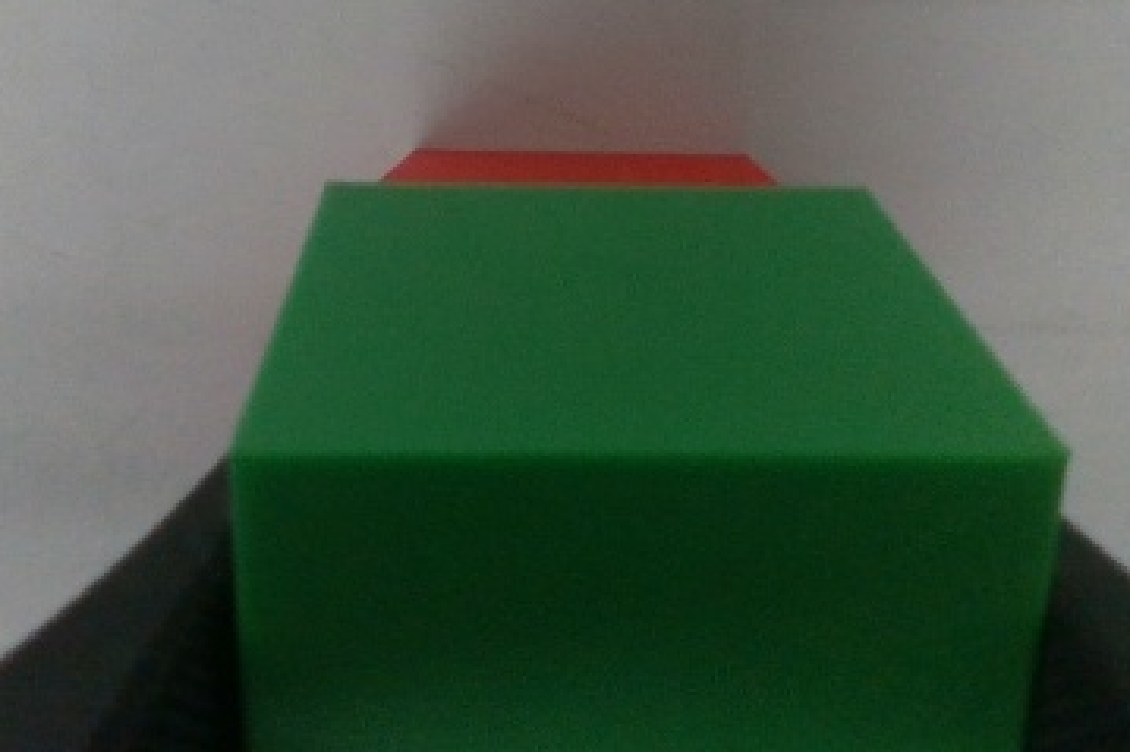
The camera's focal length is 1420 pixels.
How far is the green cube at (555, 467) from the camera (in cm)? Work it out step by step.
True size ≈ 5.0 cm
Opposite edges: (231, 467), (1065, 467)
Size in pixels = 1065 − 231 = 834 px
Distance = focal length × true size / size in pixels = 1420 × 5.0 / 834 = 8.5 cm
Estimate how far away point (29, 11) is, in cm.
20.0
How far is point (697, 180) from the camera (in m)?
0.197
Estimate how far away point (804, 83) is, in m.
0.201
